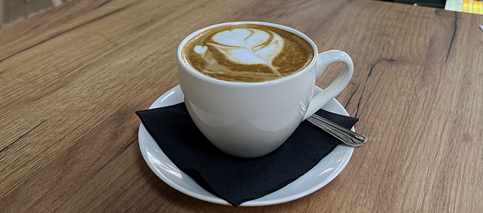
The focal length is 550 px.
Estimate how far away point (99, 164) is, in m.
0.400
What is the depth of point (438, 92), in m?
0.487
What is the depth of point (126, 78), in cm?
51.0
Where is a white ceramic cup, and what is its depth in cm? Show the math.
Pixel: (257, 101)
Edges: (190, 115), (349, 79)
Size in pixels = sqrt((349 - 190)^2 + (115 - 79)^2) = 163 px
Real size: about 11.2 cm
Distance = focal length * real size / size in pixels = 550 * 11.2 / 163 = 37.8 cm
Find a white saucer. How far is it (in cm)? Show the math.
Pixel: (273, 198)
Edges: (143, 155), (341, 170)
Size in pixels = sqrt((341 - 143)^2 + (170 - 155)^2) = 199 px
Real size: about 13.6 cm
Distance = focal length * real size / size in pixels = 550 * 13.6 / 199 = 37.6 cm
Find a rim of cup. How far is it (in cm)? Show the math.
Pixel: (245, 84)
Edges: (178, 58), (317, 52)
Size in pixels = sqrt((317 - 178)^2 + (58 - 52)^2) = 139 px
Real size: about 9.4 cm
Distance = focal length * real size / size in pixels = 550 * 9.4 / 139 = 37.2 cm
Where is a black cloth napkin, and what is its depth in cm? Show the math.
Pixel: (238, 169)
Edges: (159, 145), (327, 154)
Size in pixels = sqrt((327 - 159)^2 + (154 - 145)^2) = 168 px
Real size: about 12.1 cm
Distance = focal length * real size / size in pixels = 550 * 12.1 / 168 = 39.6 cm
